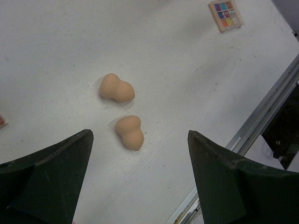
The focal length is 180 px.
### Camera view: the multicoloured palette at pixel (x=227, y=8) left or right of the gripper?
The multicoloured palette at pixel (x=227, y=8) lies to the gripper's right.

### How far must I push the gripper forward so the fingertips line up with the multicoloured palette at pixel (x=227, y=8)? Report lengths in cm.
Along the tool axis, the multicoloured palette at pixel (x=227, y=8) sits beyond the tool tip by 38.2 centimetres.

